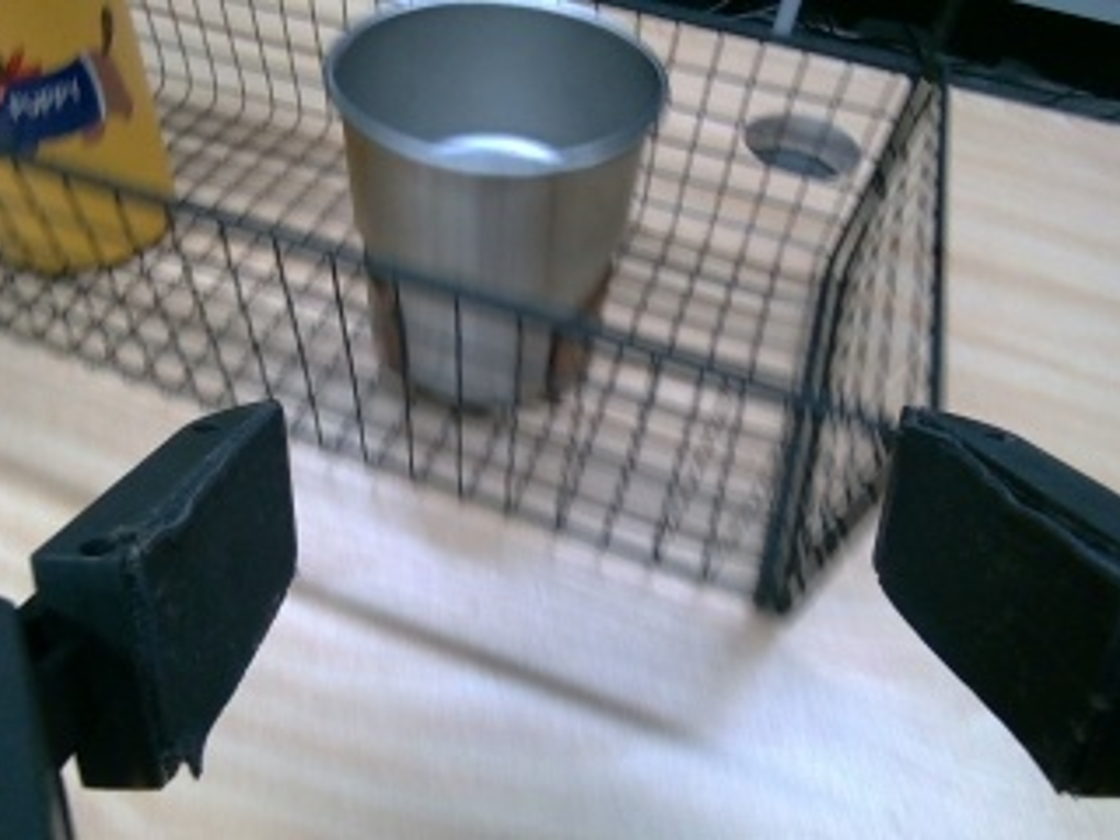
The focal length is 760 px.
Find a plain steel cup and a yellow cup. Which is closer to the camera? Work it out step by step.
Plain steel cup: pixel (495, 96), depth ≈ 22.6 cm
Yellow cup: pixel (12, 71), depth ≈ 19.4 cm
Depths: 19.4 < 22.6
Closer: yellow cup
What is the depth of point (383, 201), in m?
0.18
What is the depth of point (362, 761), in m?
0.16
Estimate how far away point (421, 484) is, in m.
0.21
